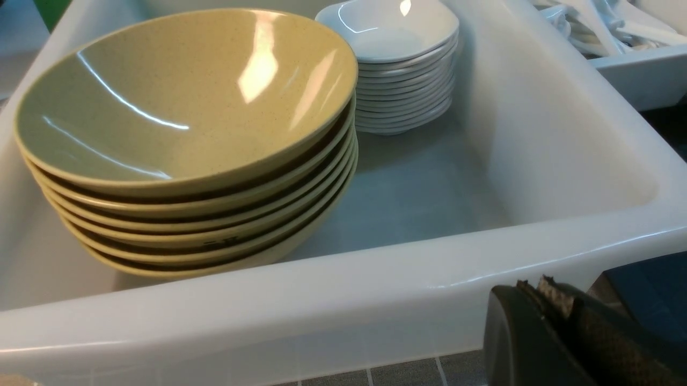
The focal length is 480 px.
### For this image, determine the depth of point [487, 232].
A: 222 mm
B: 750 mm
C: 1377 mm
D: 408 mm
A

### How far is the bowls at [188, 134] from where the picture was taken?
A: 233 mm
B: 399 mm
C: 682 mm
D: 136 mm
B

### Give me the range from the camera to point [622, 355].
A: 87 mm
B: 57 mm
A

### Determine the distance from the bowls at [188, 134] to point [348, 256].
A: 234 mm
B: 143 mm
A

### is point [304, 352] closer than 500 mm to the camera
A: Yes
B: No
A

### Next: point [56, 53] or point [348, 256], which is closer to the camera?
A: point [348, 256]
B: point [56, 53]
A

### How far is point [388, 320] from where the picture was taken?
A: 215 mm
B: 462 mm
A

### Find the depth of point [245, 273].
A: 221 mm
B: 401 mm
A

